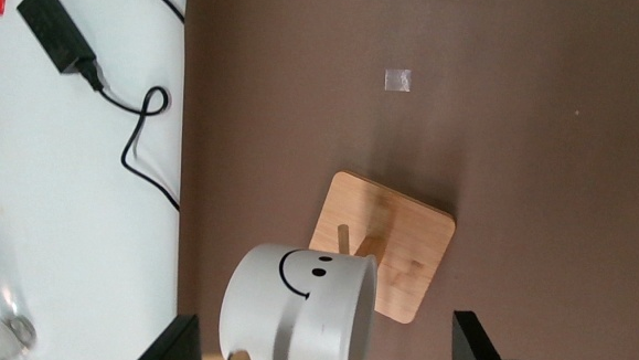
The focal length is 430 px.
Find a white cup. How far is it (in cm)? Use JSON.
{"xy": [298, 307], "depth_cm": 24.2}
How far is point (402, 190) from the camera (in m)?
0.52
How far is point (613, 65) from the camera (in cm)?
42.9
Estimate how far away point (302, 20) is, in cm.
50.1
